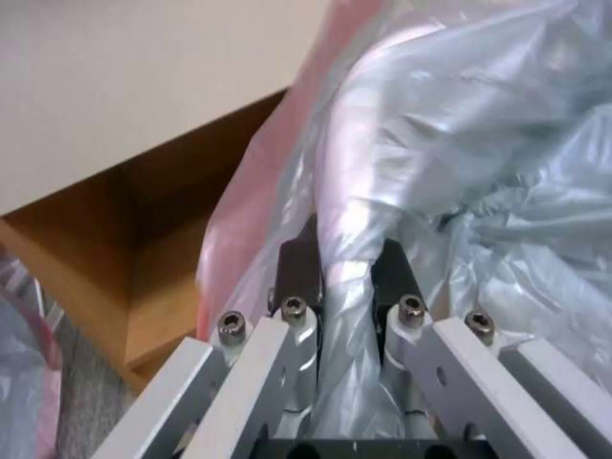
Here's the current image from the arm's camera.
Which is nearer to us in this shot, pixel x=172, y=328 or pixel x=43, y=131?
The nearer one is pixel x=43, y=131.
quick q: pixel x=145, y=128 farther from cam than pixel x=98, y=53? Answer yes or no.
Yes.
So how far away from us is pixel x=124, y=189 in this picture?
Roughly 59.9 cm.
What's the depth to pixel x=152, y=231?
Roughly 59.3 cm from the viewpoint.
